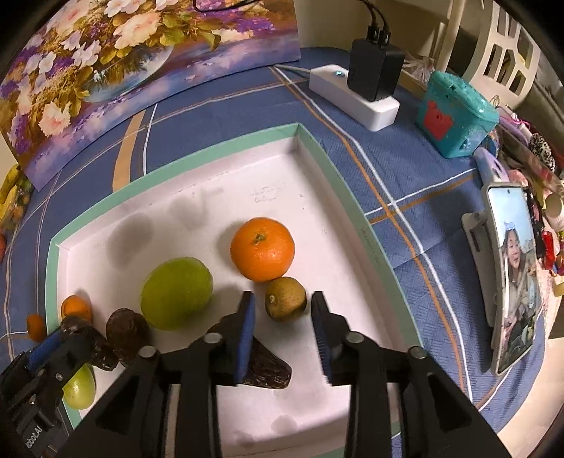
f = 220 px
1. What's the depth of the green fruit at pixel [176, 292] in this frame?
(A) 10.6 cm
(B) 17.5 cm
A
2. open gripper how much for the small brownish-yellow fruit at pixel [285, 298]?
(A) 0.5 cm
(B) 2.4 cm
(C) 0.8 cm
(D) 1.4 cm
B
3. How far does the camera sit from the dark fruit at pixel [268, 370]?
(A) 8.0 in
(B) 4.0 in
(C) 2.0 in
B
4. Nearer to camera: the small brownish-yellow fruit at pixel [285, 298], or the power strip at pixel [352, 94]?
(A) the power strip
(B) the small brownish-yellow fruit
B
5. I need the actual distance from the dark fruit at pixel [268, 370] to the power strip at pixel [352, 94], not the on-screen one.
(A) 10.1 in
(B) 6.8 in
A
